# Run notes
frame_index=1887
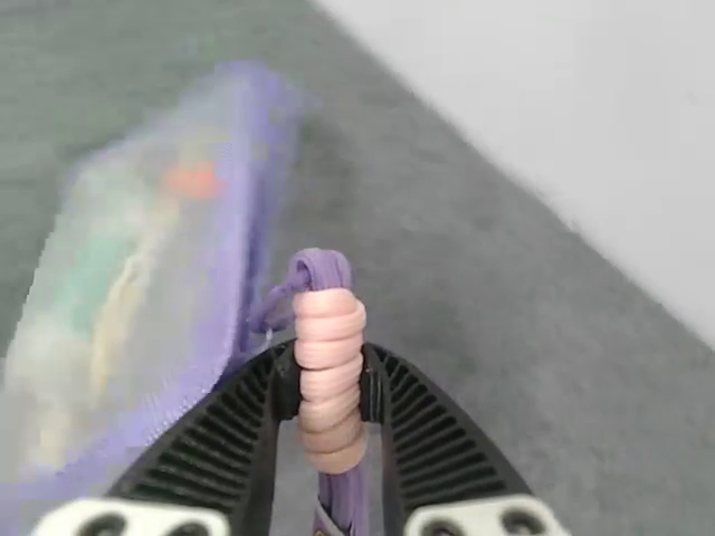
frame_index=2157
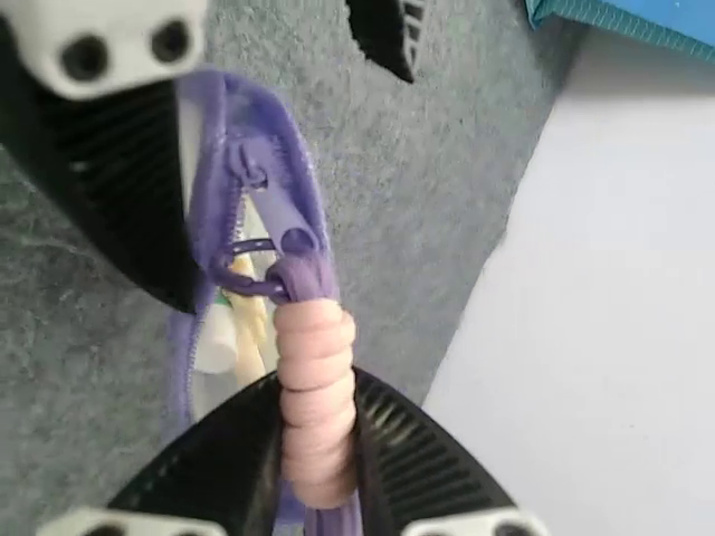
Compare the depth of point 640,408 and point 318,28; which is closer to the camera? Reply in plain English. Point 318,28 is nearer the lens.
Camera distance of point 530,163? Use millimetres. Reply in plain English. 531 mm, roughly.
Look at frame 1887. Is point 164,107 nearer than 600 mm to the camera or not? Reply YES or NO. YES.
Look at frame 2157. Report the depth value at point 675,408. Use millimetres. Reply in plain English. 391 mm, roughly.
